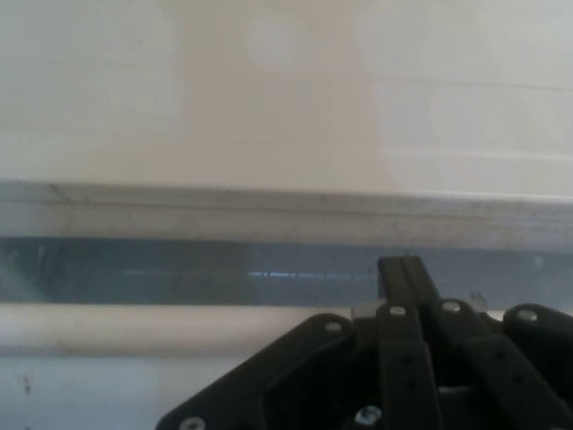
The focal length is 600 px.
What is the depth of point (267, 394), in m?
0.112
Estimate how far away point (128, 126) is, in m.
0.227
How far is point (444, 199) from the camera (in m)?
0.232
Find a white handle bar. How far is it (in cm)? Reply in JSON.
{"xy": [128, 329], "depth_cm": 20.8}
